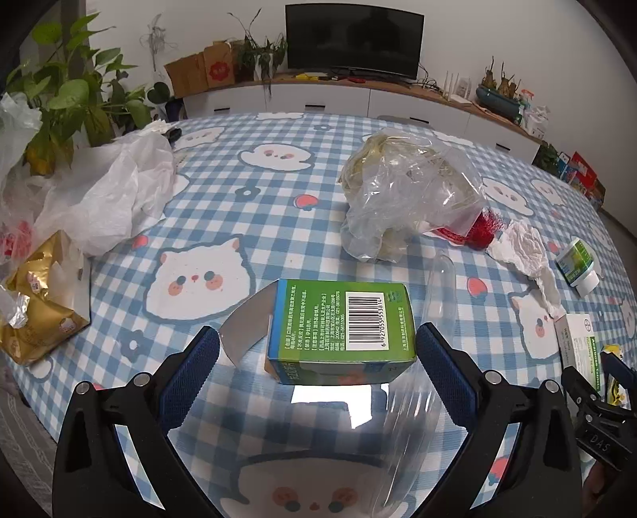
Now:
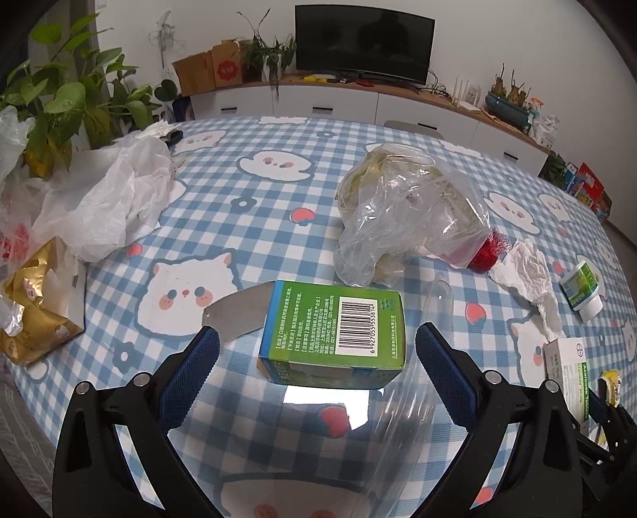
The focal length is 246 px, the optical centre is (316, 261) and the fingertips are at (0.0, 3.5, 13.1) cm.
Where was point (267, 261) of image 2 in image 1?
[275, 244]
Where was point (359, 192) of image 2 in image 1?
[363, 171]
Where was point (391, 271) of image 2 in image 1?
[395, 247]
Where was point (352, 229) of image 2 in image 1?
[358, 204]
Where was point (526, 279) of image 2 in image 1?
[522, 255]
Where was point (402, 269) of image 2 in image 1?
[405, 247]
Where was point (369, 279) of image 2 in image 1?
[376, 253]
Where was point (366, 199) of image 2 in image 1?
[370, 176]
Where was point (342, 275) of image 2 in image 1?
[350, 250]
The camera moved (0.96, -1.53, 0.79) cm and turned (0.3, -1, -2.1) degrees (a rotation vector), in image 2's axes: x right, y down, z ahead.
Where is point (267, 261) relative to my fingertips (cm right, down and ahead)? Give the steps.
Same point in image 1: (275, 244)
Lens distortion: small
With the camera's turn undone = (275, 244) rotated by (-0.3, 1, 2.1) degrees = (280, 244)
Shift in y = 244 - 261 = -17 px
Pixels from centre = 244 - 261 = -17 px
Depth = (focal length * move down - pixels from centre * move ahead) / shift = (246 * (-1.53) - (-17) * 0.79) / (-17) = (-376.38 - (-13.43)) / (-17) = -362.95 / (-17) = 21.3 cm
Right of the camera = (x - centre x) * depth / focal length = (267 - 316) * 21.3 / 246 = -4.2 cm
Down from the camera = (y - centre y) * depth / focal length = (261 - 261) * 21.3 / 246 = 0.0 cm
Offset = (right, down, depth) - fingertips = (-4.2, 0.0, 21.3) - (0.0, 3.5, 13.1) = (-4.2, -3.5, 8.2) cm
If I closed now, would that point be between the fingertips? no
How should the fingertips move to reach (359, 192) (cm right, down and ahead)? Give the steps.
Same point in image 1: (363, 171)
Lens distortion: too large to triangulate
Estimated depth: about 14.7 cm
Right of the camera: about 2.7 cm
Down from the camera: about -4.3 cm
Offset = (right, down, depth) - fingertips = (2.7, -4.3, 14.7) - (0.0, 3.5, 13.1) = (2.7, -7.8, 1.6) cm
If I closed now, would that point be between the fingertips? no
